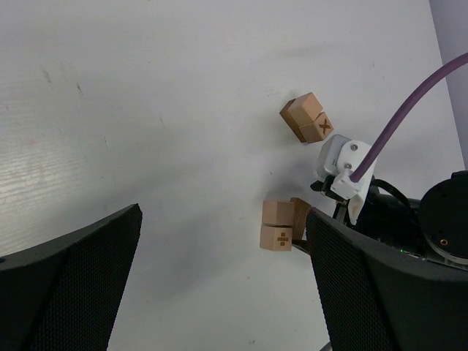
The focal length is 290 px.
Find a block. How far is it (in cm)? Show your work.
Pixel: (275, 238)
Endpoints: (260, 237), (291, 240)
Size in pixels = √((291 − 260)² + (240 − 237)²) = 31 px
Real size ≈ 4.0 cm
Depth = focal length × real size / size in pixels = 290 × 4.0 / 31 = 37.4 cm
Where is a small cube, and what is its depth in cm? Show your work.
Pixel: (278, 212)
Endpoints: (263, 212), (293, 214)
Size in pixels = √((293 − 263)² + (214 − 212)²) = 30 px
Real size ≈ 4.0 cm
Depth = focal length × real size / size in pixels = 290 × 4.0 / 30 = 38.7 cm
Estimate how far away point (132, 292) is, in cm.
29.7
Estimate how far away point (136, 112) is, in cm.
31.0
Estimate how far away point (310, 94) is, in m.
0.385
